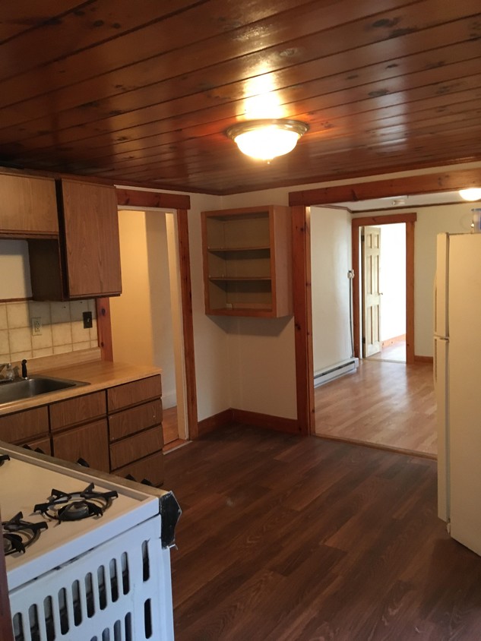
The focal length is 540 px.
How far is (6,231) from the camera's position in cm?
307

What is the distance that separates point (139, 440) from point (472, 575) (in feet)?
6.81

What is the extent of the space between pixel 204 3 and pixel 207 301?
3551mm

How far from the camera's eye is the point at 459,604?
2439 millimetres

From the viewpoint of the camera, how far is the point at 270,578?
269 cm

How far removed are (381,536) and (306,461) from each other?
3.88 feet

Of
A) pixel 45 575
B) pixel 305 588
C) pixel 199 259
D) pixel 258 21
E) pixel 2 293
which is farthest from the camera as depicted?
pixel 199 259

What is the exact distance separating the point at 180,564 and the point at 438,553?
1372 mm

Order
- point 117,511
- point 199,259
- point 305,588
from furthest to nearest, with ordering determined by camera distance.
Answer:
point 199,259 > point 305,588 > point 117,511

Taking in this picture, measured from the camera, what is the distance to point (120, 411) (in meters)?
3.42

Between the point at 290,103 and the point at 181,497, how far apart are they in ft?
8.51

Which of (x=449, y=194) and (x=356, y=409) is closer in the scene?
(x=356, y=409)

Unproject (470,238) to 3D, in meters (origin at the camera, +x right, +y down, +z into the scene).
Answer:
(1.15, -0.41, 2.68)

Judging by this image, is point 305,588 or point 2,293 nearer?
point 305,588

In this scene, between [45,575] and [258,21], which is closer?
[45,575]

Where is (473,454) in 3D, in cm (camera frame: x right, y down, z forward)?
(121, 70, 279)

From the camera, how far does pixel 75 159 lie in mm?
3309

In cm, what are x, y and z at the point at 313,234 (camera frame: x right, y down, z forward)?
(88, -104, 647)

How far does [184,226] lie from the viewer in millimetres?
4637

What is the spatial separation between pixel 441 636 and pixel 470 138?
258cm

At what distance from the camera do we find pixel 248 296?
4.96 metres

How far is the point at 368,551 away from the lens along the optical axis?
290 cm

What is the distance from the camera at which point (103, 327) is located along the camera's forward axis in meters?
4.11
